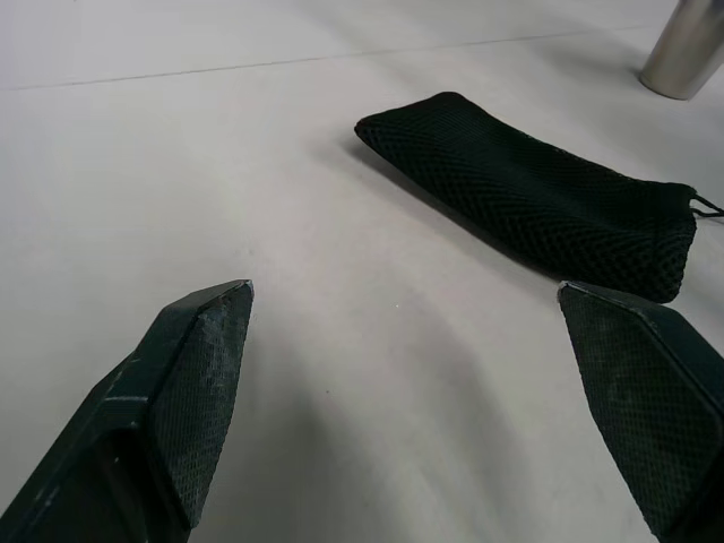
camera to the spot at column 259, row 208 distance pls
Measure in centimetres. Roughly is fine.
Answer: roughly 18 cm
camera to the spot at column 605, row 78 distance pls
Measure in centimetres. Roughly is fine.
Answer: roughly 34 cm
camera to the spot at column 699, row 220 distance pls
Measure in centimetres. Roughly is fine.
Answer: roughly 22 cm
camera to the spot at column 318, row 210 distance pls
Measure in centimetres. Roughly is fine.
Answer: roughly 18 cm
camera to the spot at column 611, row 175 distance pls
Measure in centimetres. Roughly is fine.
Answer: roughly 22 cm
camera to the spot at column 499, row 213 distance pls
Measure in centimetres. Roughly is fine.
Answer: roughly 19 cm
